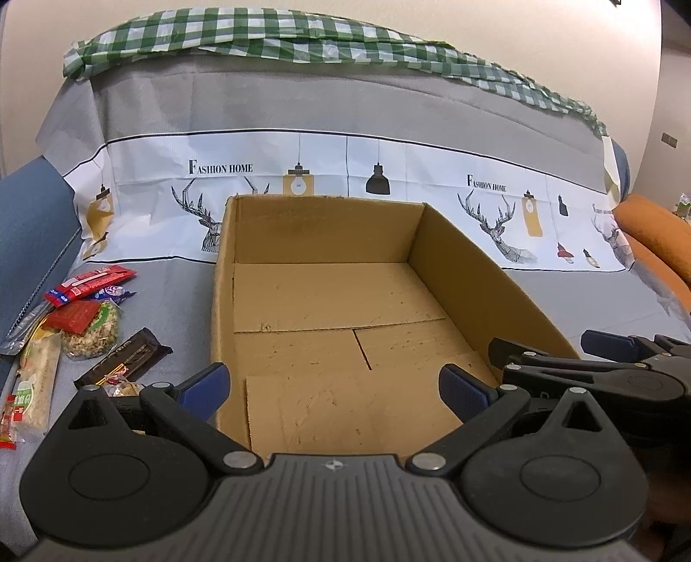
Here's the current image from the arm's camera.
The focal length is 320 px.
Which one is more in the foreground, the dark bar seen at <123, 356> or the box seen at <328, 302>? The closer one is the dark bar.
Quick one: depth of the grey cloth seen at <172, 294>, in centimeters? The grey cloth seen at <172, 294> sits about 38.8 cm away.
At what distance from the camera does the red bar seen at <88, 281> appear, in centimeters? Depth: 33.0 cm.
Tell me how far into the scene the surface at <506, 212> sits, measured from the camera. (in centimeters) Roughly 71.4 cm.
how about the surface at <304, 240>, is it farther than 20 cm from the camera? Yes.
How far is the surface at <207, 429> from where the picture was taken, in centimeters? Depth: 7.0 cm.
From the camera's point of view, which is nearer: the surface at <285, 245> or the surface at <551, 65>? The surface at <285, 245>.
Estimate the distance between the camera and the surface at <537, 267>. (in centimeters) The depth is 64.0 cm.
